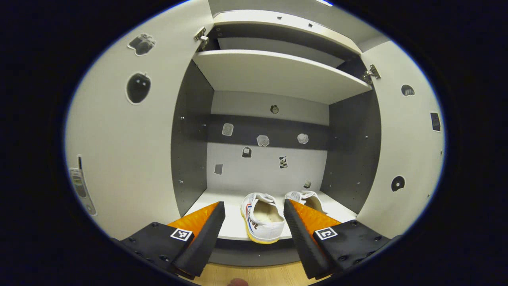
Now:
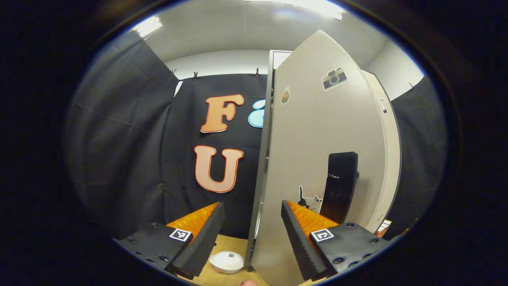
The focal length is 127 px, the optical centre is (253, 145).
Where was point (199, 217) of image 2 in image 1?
on the gripper
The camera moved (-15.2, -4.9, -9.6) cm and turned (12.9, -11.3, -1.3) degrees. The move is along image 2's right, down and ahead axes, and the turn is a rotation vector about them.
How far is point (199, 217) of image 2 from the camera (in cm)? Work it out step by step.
Same point in image 1: it moves with the camera, so can't triangulate
Estimated depth ≈ 9.4 cm
